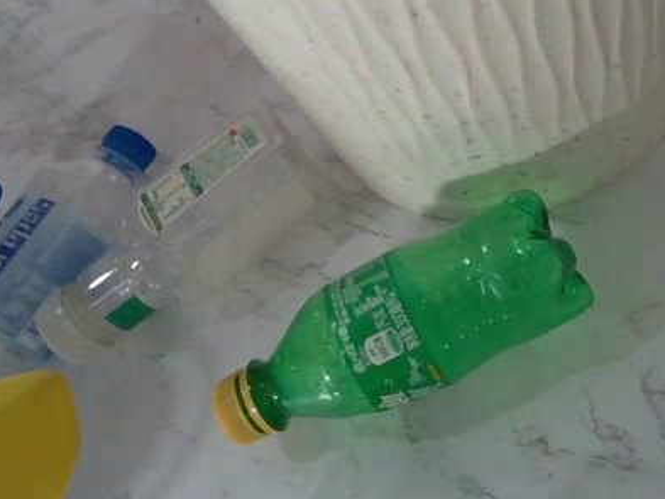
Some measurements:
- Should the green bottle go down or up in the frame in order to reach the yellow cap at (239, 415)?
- down
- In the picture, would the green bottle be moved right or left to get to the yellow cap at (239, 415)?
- left
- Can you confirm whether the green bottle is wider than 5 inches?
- nope
